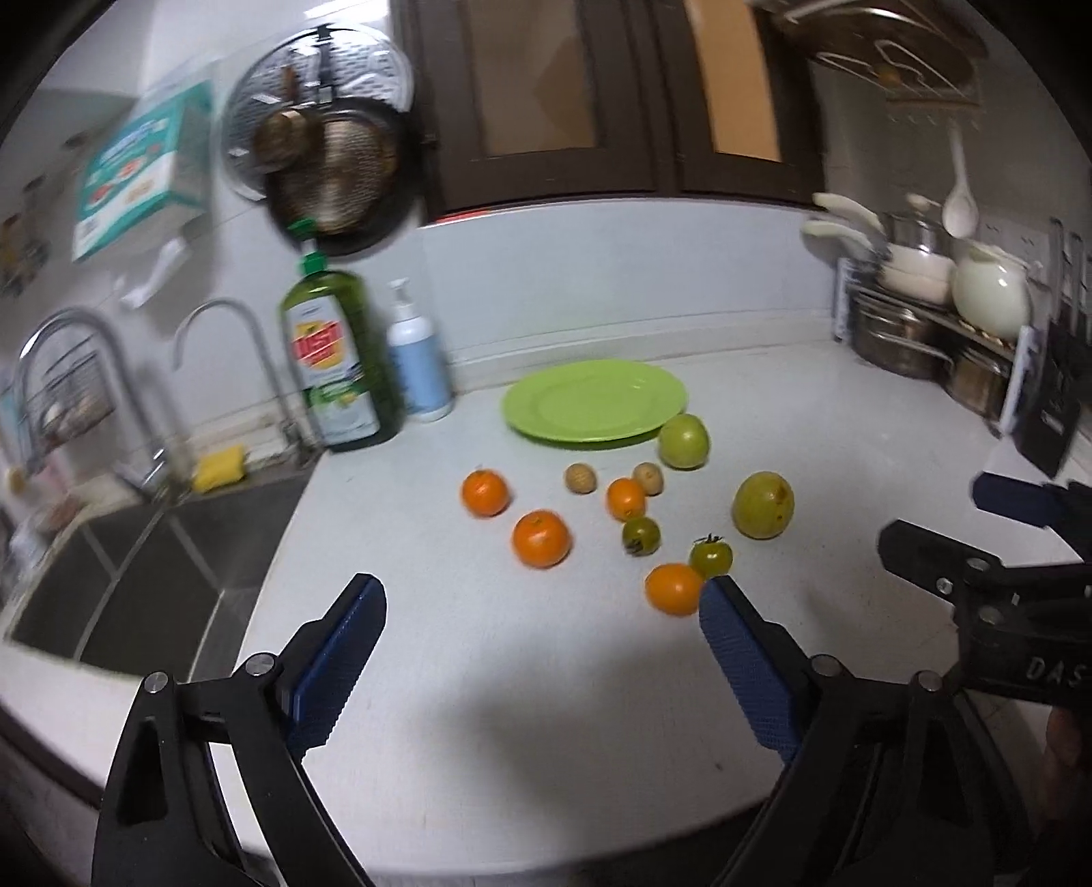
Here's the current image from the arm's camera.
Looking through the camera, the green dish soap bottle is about 42.4 cm away.
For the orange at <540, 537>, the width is 4.0 cm.
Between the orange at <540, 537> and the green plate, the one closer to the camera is the orange.
